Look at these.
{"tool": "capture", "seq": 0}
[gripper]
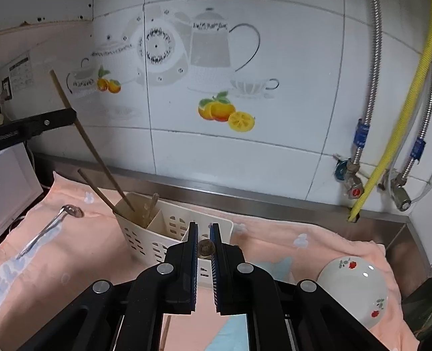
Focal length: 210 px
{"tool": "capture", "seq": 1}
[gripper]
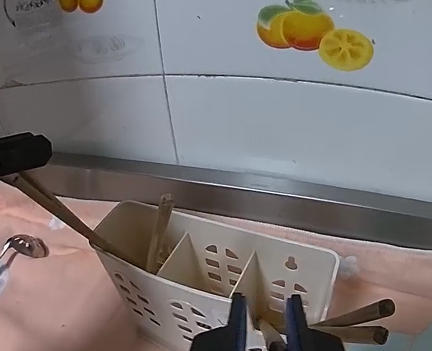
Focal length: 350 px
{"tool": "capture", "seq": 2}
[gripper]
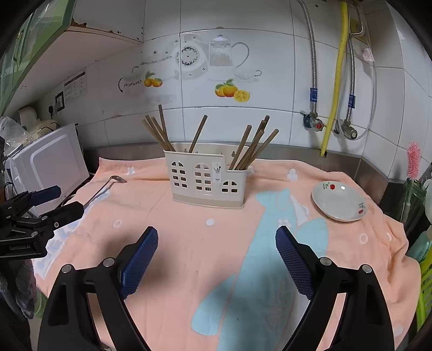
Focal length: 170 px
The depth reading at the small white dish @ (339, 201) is 39.2 cm.
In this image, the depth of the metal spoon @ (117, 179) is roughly 49.0 cm.
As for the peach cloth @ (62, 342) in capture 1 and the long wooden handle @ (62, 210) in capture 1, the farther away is the peach cloth.
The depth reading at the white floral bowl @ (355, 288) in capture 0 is 31.7 cm.
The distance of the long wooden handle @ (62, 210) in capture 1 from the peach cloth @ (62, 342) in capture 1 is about 19.8 cm.
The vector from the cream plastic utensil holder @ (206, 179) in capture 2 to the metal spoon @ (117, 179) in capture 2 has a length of 32.7 cm.
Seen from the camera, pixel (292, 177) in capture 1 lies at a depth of 36.0 cm.
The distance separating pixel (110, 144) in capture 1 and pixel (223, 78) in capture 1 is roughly 18.3 cm.
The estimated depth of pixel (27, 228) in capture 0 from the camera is 36.7 cm.
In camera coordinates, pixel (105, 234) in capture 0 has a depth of 42.6 cm.
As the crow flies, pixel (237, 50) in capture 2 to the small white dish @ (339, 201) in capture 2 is 52.4 cm.
